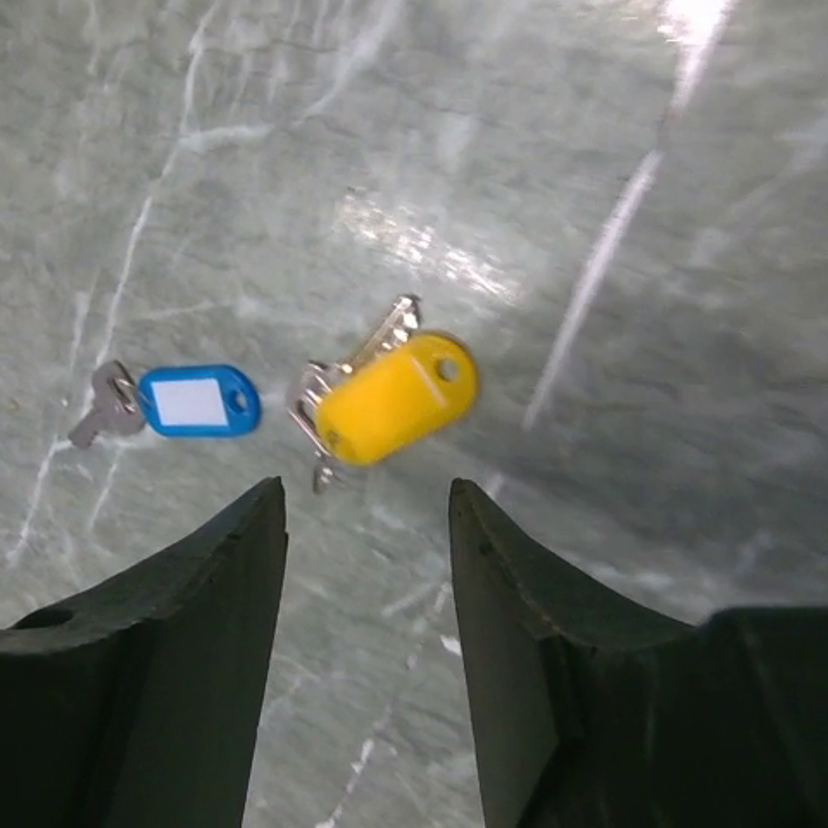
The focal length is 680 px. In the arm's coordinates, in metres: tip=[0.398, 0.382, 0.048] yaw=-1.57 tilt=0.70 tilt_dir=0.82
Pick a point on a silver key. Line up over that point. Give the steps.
Silver key: pixel (118, 409)
Going straight down, the gripper lands at: (428, 444)
Error right in the image ≈ -0.117 m
Error up in the image ≈ -0.015 m, after correcting for the viewing angle (in raw pixels, the point is above the landing spot)
Image right, in the arm's axes = (cos(yaw), sin(yaw)) = (cos(-1.57), sin(-1.57)) = (0.001, -1.000)
Image up, in the arm's axes = (-sin(yaw), cos(yaw)) = (1.000, 0.001)
Move = error right * image right + error up * image up = -0.117 * (0.001, -1.000) + (-0.015) * (1.000, 0.001) = (-0.015, 0.117) m
New position = tip + move = (0.398, 0.382) + (-0.015, 0.117) = (0.383, 0.499) m
Distance to move = sqrt((-0.015)^2 + 0.117^2) = 0.118 m
Lined up before the move (within 0.02 m)? 0.118 >= 0.02, so no
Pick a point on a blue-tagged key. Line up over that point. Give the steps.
Blue-tagged key: pixel (206, 401)
Going straight down, the gripper lands at: (428, 444)
Error right in the image ≈ -0.072 m
Error up in the image ≈ -0.002 m
Image right, in the arm's axes = (cos(yaw), sin(yaw)) = (cos(-1.57), sin(-1.57)) = (0.001, -1.000)
Image up, in the arm's axes = (-sin(yaw), cos(yaw)) = (1.000, 0.001)
Move = error right * image right + error up * image up = -0.072 * (0.001, -1.000) + (-0.002) * (1.000, 0.001) = (-0.002, 0.072) m
New position = tip + move = (0.398, 0.382) + (-0.002, 0.072) = (0.396, 0.454) m
Distance to move = sqrt((-0.002)^2 + 0.072^2) = 0.072 m
Lined up before the move (within 0.02 m)? 0.072 >= 0.02, so no
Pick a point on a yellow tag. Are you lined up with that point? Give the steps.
Yellow tag: pixel (416, 388)
Going straight down, the gripper lands at: (428, 444)
Error right in the image ≈ 0.000 m
Error up in the image ≈ 0.017 m
Image right, in the arm's axes = (cos(yaw), sin(yaw)) = (cos(-1.57), sin(-1.57)) = (0.001, -1.000)
Image up, in the arm's axes = (-sin(yaw), cos(yaw)) = (1.000, 0.001)
Move = error right * image right + error up * image up = 0.000 * (0.001, -1.000) + 0.017 * (1.000, 0.001) = (0.017, 0.000) m
New position = tip + move = (0.398, 0.382) + (0.017, 0.000) = (0.415, 0.382) m
Distance to move = sqrt(0.017^2 + 0.000^2) = 0.017 m
Lined up (within 0.02 m)? 0.017 < 0.02, so yes
